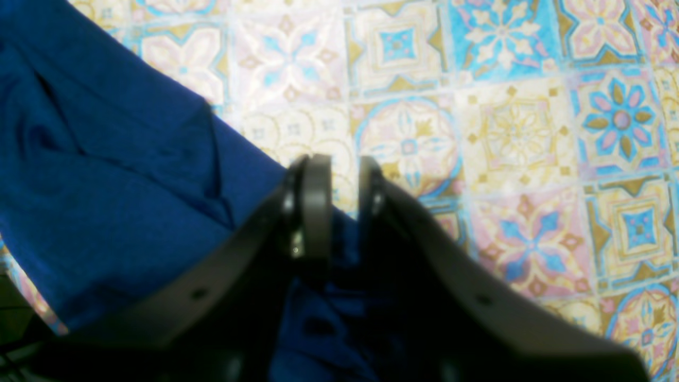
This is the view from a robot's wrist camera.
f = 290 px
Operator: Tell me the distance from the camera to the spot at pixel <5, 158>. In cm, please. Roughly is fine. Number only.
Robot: 22
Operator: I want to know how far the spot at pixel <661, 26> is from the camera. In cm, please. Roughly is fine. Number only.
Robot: 25
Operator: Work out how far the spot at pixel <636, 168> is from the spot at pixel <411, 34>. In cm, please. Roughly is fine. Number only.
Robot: 21
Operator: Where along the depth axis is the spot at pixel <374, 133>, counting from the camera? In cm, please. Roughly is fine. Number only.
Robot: 23
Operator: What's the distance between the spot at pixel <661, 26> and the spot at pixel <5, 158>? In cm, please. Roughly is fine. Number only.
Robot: 55
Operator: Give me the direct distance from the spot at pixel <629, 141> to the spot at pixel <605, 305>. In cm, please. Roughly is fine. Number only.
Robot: 13
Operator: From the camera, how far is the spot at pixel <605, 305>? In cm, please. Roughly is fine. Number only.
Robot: 22
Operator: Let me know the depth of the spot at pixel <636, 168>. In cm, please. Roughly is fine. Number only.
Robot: 23
